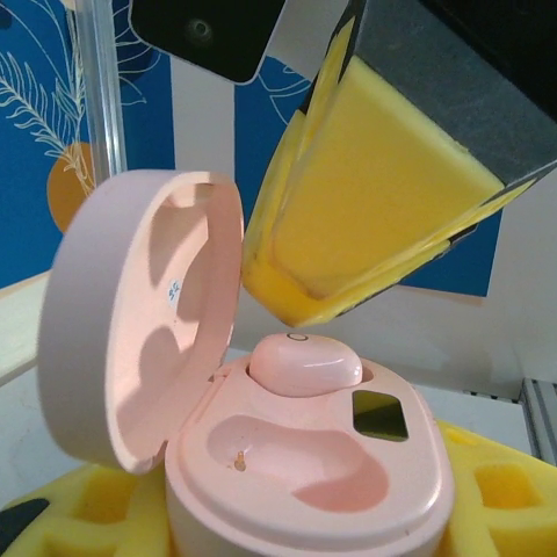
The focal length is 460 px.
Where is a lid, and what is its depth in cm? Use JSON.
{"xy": [122, 243], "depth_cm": 6.0}
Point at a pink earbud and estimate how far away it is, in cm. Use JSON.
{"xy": [293, 364], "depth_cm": 8.6}
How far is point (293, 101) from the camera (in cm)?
68.9
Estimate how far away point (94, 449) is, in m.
0.061
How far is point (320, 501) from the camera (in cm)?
6.5
